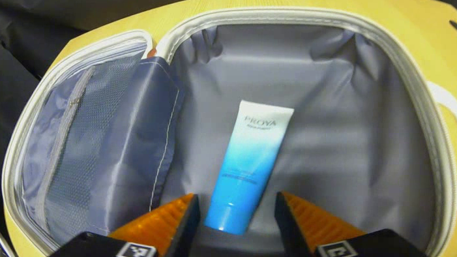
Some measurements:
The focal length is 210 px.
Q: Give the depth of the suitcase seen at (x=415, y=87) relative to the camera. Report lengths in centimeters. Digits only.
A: 11.9
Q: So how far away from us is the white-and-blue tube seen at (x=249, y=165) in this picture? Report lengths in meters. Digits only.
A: 0.145
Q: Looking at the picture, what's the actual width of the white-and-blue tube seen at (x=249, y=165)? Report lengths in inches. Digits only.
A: 1.5
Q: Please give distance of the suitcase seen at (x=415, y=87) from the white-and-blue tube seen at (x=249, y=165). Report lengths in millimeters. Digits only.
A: 147
